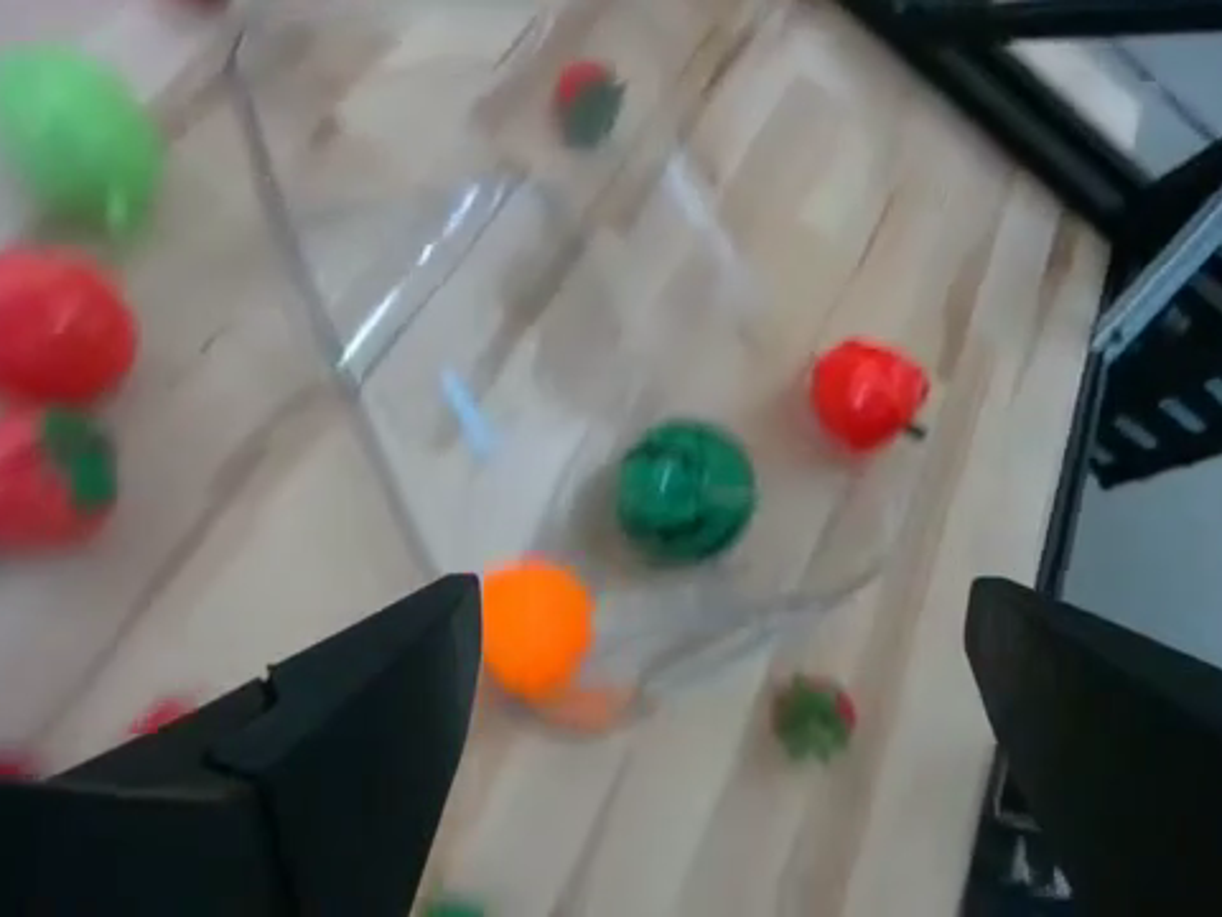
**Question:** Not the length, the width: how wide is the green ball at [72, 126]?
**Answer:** About 4.9 cm

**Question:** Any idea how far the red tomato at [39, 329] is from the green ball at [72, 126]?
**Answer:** About 7.6 cm

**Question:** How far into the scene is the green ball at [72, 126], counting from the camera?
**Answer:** About 28.2 cm

